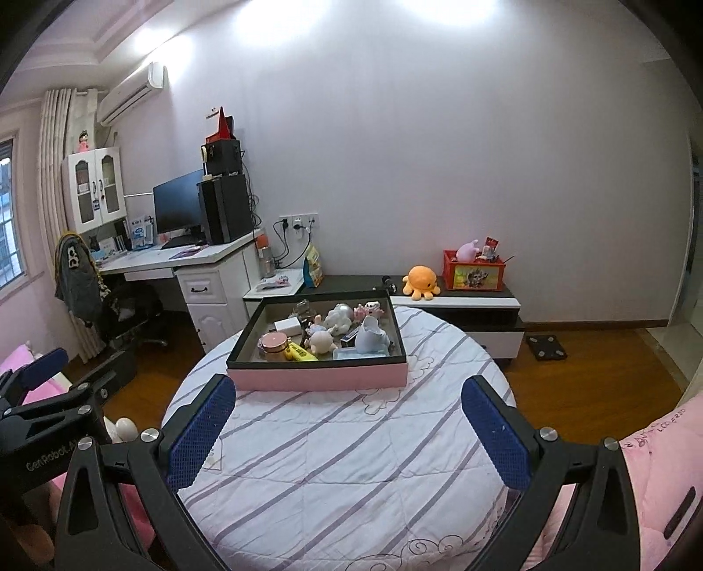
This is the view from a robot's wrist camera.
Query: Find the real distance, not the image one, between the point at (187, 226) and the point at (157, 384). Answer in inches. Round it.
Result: It's about 42 inches.
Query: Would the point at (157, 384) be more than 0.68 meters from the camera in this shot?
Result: yep
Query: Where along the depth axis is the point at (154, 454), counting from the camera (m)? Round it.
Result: Depth: 0.05 meters.
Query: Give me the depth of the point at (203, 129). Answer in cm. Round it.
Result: That's 138 centimeters.
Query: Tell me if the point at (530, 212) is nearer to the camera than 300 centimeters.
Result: yep
